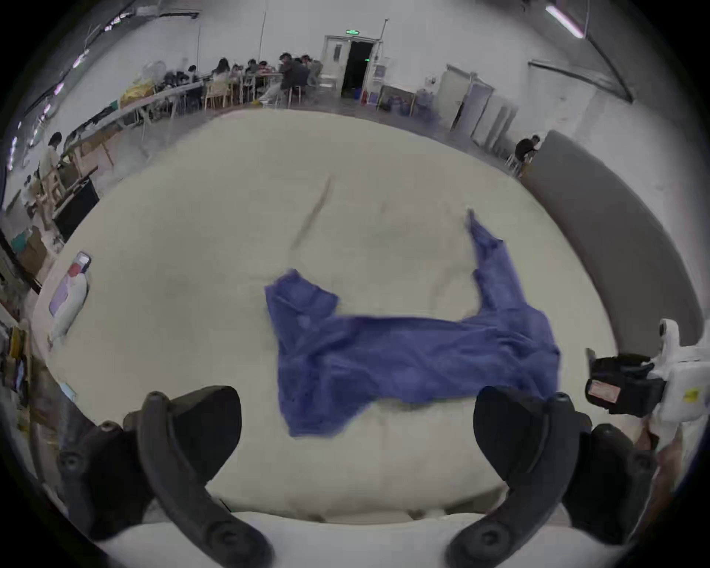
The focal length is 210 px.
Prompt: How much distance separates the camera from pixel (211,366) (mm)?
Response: 193

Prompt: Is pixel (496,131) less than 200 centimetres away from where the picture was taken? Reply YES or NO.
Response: NO

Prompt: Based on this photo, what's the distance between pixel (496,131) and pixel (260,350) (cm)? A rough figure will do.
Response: 705

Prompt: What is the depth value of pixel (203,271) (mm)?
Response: 254

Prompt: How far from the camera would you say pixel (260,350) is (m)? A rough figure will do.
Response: 0.22

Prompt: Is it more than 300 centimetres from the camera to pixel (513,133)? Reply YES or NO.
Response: YES

